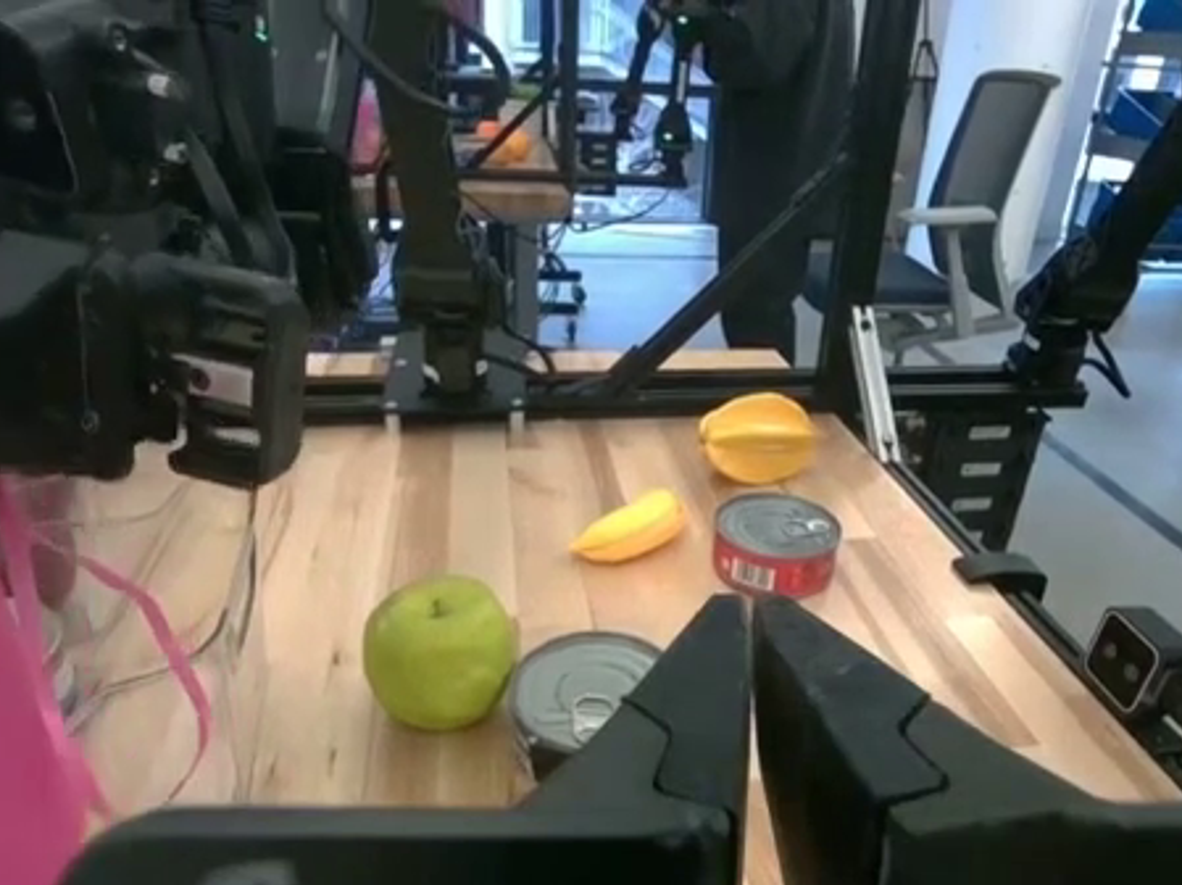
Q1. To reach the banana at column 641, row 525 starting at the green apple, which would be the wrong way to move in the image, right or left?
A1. Left

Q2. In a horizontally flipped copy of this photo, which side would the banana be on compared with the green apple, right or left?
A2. Left

